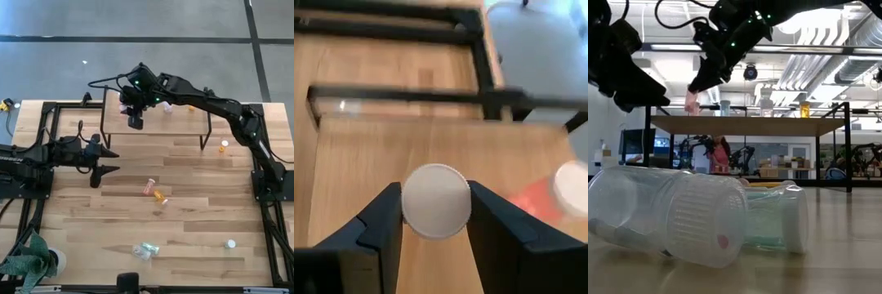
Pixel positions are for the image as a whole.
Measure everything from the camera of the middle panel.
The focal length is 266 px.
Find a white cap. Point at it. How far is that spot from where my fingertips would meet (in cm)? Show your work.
Where the fingertips would meet: at (436, 192), depth: about 10.9 cm
White cap: at (435, 200), depth: about 9.3 cm
Ahead = object depth - fingertip depth = 9.3 - 10.9 = -1.6 cm
Right of the fingertips: about -0.2 cm
Down from the fingertips: about 0.0 cm
Straight-line distance = sqrt(ahead^2 + right^2 + down^2) = sqrt((-1.6)^2 + (-0.2)^2 + 0.0^2) = 1.6 cm
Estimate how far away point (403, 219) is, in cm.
9.5
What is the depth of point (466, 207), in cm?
9.3
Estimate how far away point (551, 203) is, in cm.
13.2
